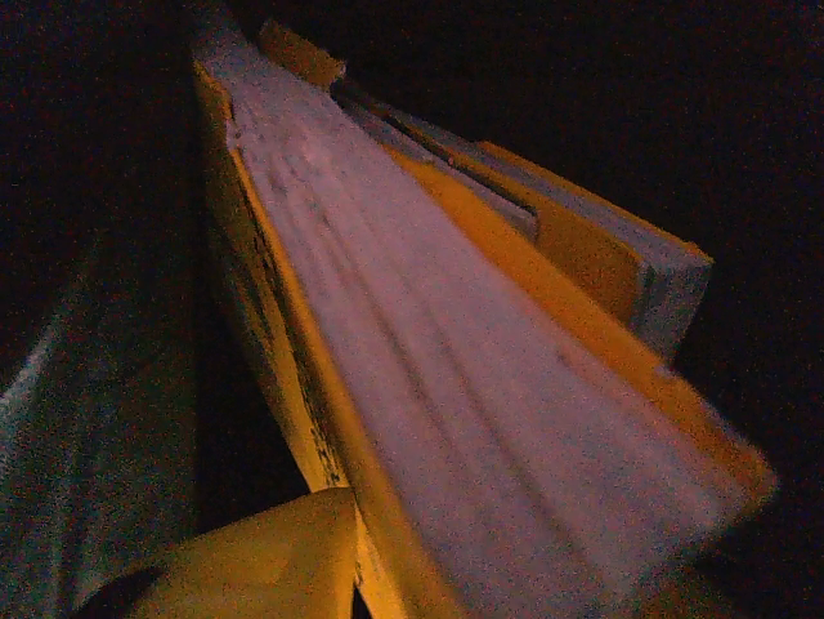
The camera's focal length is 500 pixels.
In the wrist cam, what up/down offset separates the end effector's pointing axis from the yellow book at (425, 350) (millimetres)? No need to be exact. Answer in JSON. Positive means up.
{"up_mm": 37}

